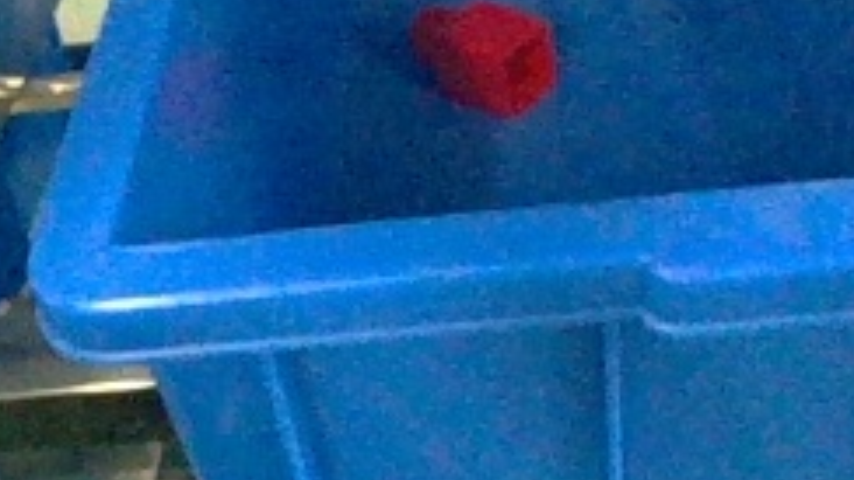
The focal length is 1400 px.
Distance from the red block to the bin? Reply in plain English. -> Close to 13.0 inches.
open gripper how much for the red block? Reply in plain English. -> About 2.6 inches across.
